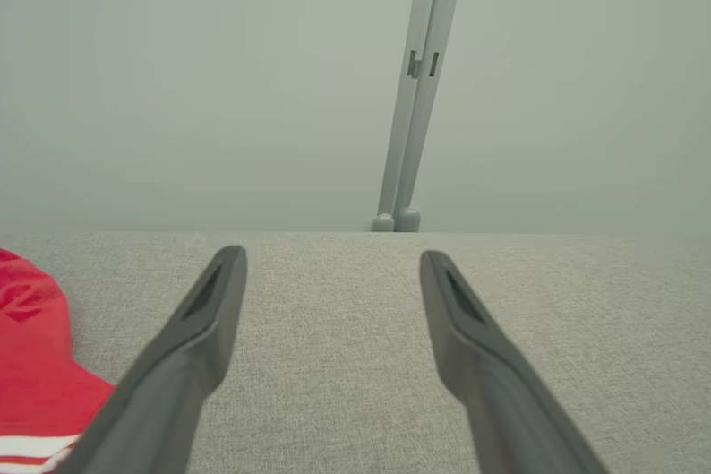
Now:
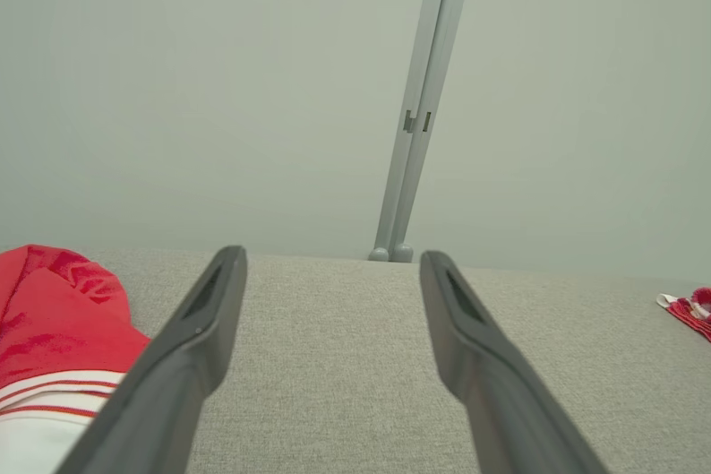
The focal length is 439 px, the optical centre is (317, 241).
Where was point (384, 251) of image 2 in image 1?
[389, 217]
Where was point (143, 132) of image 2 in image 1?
[100, 90]
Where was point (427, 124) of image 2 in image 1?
[434, 68]
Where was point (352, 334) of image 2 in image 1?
[375, 337]
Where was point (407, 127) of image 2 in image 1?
[412, 72]
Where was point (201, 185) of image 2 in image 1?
[175, 150]
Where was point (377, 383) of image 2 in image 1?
[417, 408]
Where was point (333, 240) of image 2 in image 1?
[331, 207]
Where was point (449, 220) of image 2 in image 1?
[460, 178]
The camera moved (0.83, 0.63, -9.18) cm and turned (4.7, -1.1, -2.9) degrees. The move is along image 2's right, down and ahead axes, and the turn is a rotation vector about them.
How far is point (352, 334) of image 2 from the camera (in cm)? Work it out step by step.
Match in image 1: (375, 337)
Lens distortion: small
With the camera's turn undone = (375, 337) rotated by (-4.7, 1.1, 2.9) degrees = (379, 379)
Disparity in y = 379 - 334 = 45 px
Pixels from centre = 379 - 241 = 138 px
Depth = (focal length × move down - pixels from centre × move ahead) / disparity = (439 × 0.63 - 138 × (-9.18)) / 45 = (276.57 - (-1266.84)) / 45 = 1543.41 / 45 = 34.3 cm
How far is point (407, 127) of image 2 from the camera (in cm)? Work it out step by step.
Match in image 1: (412, 72)
Lens distortion: small
With the camera's turn undone = (412, 72) rotated by (-4.7, 1.1, 2.9) degrees = (426, 117)
Disparity in x = 426 - 407 = 19 px
Pixels from centre = 426 - 317 = 109 px
Depth = (focal length × move right - pixels from centre × move ahead) / disparity = (439 × 0.83 - 109 × (-9.18)) / 19 = (364.37 - (-1000.62)) / 19 = 1364.99 / 19 = 71.8 cm
